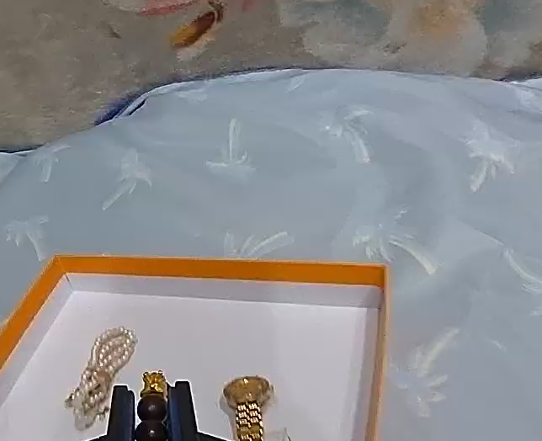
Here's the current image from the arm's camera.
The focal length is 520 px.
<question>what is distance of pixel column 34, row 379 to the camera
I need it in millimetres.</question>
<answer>273 millimeters</answer>
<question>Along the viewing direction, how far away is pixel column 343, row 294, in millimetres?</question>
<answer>288 millimeters</answer>
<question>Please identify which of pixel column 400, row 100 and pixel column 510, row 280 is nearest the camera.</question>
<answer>pixel column 510, row 280</answer>
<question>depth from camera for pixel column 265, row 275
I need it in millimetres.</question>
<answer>293 millimeters</answer>
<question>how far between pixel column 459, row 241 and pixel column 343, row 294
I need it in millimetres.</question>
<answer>82 millimeters</answer>
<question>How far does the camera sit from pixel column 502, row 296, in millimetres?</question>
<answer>276 millimeters</answer>
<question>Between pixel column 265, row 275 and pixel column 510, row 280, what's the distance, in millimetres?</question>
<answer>145 millimeters</answer>
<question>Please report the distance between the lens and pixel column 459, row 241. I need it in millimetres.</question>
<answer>304 millimeters</answer>
